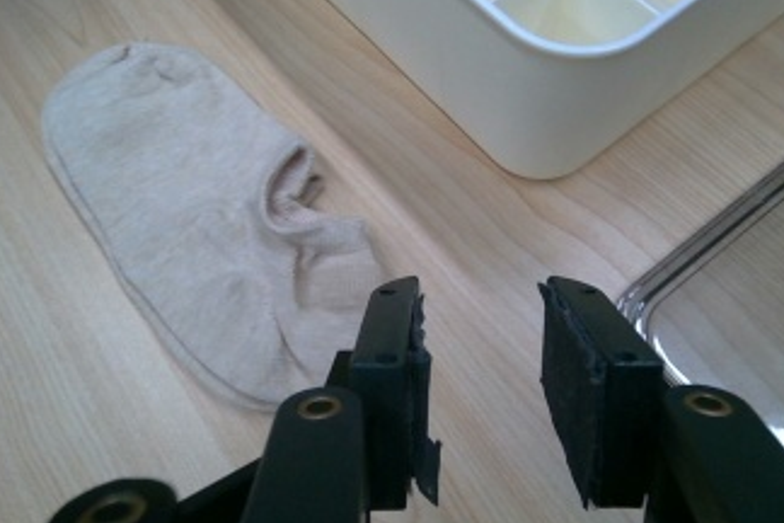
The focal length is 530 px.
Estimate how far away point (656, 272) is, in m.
0.20
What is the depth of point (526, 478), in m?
0.17
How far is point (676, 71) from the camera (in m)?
0.20
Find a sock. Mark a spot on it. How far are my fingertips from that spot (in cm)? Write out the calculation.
Where the fingertips would meet: at (481, 313), depth ≈ 11.2 cm
Sock: at (202, 265), depth ≈ 20.4 cm
Ahead = object depth − fingertip depth = 20.4 − 11.2 = 9.2 cm
Right of the fingertips ≈ -10.1 cm
Down from the fingertips ≈ -1.3 cm
Distance = √(ahead² + right² + down²) = √(9.2² + (-10.1)² + (-1.3)²) = 13.7 cm
